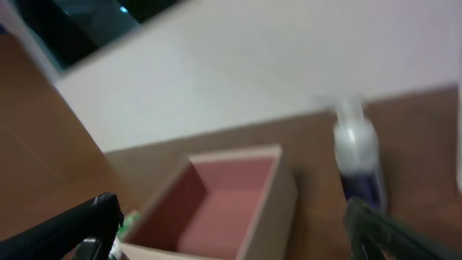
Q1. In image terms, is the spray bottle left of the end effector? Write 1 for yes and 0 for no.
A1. 0

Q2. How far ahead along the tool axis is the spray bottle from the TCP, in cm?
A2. approximately 14.0 centimetres

